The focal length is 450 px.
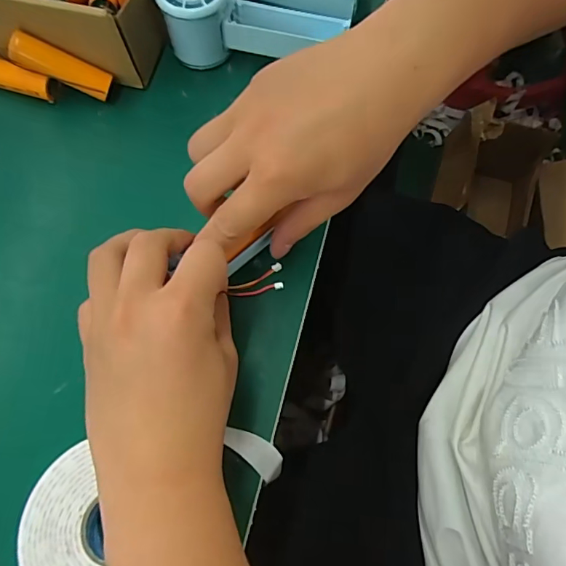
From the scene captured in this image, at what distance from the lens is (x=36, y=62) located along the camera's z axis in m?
0.351

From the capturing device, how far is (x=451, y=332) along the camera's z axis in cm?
52.8

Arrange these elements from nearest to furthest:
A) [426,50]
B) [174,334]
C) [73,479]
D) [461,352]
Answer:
[174,334] < [426,50] < [73,479] < [461,352]

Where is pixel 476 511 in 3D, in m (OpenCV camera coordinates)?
(0.153, 0.181, 0.353)

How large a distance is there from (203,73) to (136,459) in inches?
12.50

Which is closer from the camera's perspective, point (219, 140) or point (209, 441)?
point (209, 441)

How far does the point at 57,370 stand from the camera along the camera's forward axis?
0.316 m

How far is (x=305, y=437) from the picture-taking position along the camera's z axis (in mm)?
599

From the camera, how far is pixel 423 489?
1.238 feet

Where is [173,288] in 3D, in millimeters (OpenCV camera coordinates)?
(-53, 3, 223)

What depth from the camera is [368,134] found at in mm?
246

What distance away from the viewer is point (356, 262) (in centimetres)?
53.8

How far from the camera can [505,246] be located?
0.510m

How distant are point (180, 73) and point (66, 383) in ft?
0.874

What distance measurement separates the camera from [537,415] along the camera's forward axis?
302 millimetres

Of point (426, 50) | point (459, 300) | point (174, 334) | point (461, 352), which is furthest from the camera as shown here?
point (459, 300)

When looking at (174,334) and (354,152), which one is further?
(354,152)

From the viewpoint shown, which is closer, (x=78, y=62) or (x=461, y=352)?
(x=78, y=62)

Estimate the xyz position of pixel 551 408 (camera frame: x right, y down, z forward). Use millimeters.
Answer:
(176, 82, 294)

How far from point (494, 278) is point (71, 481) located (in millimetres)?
450

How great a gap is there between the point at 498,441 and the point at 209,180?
0.270 m

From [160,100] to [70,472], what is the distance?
11.40 inches

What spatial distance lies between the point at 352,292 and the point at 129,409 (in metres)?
0.375
